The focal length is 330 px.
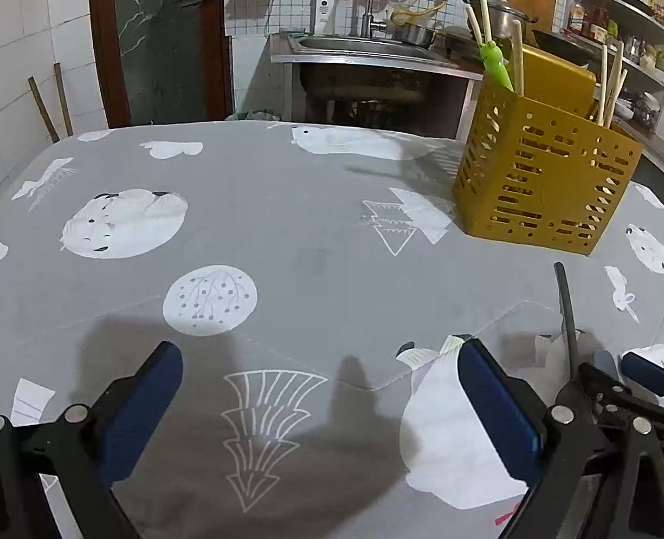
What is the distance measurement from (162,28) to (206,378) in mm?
1530

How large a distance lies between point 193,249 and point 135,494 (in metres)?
0.17

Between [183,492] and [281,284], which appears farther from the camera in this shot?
[281,284]

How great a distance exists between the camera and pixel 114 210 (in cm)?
25.0

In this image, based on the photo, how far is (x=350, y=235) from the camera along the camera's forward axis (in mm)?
253

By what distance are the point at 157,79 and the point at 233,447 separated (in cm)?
160.0

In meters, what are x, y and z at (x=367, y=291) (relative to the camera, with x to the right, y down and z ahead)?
(0.023, 0.014, 0.218)

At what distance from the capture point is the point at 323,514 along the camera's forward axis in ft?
0.40

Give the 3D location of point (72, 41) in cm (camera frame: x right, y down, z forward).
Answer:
(-118.4, -102.7, 89.8)

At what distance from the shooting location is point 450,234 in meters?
0.27

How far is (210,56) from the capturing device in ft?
3.81

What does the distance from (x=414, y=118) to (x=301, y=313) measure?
47.78 inches

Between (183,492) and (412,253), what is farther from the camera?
(412,253)

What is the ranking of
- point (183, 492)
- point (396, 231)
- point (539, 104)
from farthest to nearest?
point (396, 231), point (539, 104), point (183, 492)

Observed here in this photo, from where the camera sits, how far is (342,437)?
15.1 cm

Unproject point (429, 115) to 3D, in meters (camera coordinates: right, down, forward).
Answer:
(0.369, -0.569, 1.120)

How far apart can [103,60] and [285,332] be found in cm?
164.1

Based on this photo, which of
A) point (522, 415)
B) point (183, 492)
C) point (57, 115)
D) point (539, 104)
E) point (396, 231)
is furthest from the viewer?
point (57, 115)

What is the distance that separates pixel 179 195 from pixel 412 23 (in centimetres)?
137.7

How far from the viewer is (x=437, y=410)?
0.537ft

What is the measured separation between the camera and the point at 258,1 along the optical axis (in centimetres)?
101.6

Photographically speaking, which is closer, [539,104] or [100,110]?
[539,104]

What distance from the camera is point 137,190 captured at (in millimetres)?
272
